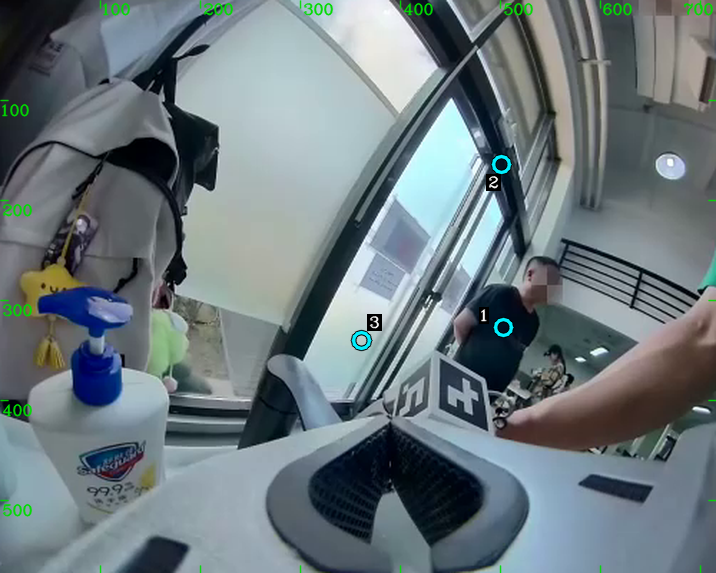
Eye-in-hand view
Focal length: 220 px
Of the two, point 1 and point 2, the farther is point 2.
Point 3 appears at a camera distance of 5 feet.
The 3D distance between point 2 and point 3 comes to 6 feet.
